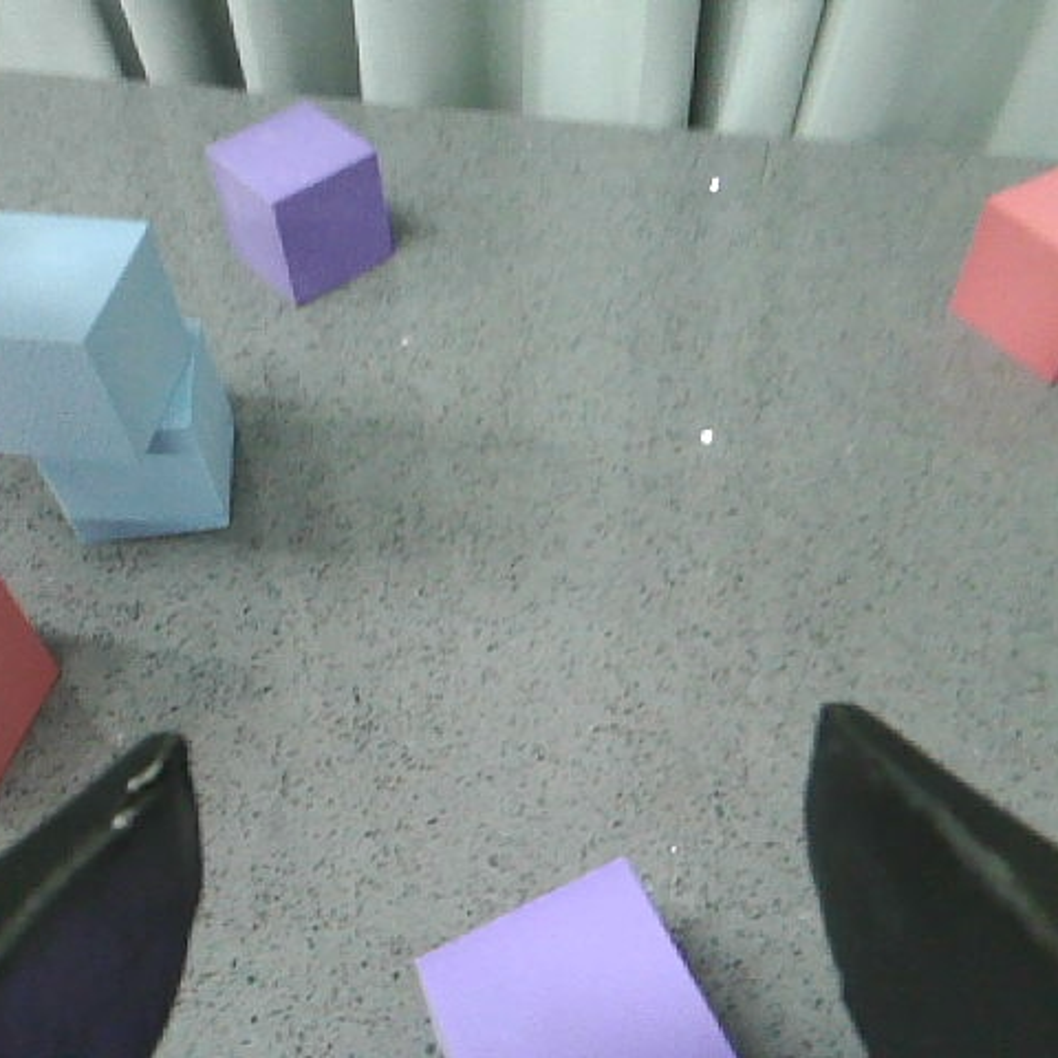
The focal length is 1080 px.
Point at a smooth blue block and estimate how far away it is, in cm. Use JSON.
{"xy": [54, 340], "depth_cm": 34.0}
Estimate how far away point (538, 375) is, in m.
0.495
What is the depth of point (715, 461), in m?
0.457
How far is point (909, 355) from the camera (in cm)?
49.3
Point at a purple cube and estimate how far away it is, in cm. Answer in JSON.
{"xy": [294, 177], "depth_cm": 49.8}
